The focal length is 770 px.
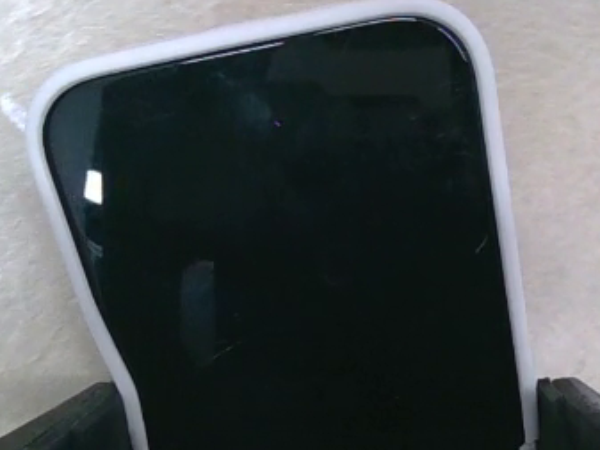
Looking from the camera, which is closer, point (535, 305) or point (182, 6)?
point (182, 6)

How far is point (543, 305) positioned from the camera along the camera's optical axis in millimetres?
158

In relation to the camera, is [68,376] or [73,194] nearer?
[73,194]

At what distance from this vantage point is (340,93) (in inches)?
5.11

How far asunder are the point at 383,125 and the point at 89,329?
0.209ft

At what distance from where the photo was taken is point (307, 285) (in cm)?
13.5

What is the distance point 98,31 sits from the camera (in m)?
0.137

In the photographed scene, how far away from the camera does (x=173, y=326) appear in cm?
13.7

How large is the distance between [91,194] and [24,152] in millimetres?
18

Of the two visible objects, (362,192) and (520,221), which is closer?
(362,192)

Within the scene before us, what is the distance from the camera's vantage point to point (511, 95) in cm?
14.5

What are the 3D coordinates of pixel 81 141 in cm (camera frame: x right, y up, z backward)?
(-3.6, 1.4, -13.1)

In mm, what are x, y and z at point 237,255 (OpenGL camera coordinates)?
(-10, -5, -134)

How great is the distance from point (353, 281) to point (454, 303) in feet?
0.062

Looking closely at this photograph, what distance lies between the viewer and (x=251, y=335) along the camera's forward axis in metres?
0.137

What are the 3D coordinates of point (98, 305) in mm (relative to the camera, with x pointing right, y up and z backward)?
(-35, -14, -137)

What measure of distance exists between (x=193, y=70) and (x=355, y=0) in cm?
3.2

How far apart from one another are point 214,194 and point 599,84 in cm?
7.7

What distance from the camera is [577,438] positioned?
0.365 feet

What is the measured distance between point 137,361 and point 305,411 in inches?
1.24

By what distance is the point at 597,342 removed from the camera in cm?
16.1
